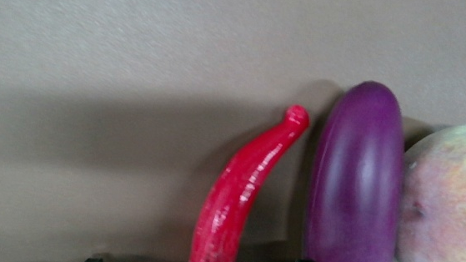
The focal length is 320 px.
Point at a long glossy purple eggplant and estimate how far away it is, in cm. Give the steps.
Location: (358, 168)
Endpoints: (309, 196), (398, 205)
Apparent size = √((398 − 309)² + (205 − 196)²) = 89 px
Physical size ≈ 3.5 cm
Distance = focal length × physical size / apparent size = 320 × 3.5 / 89 = 12.6 cm
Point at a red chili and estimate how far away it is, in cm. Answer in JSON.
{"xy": [232, 195], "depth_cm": 13.8}
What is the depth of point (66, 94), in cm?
13.1
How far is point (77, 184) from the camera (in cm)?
13.9
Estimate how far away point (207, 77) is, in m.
0.14
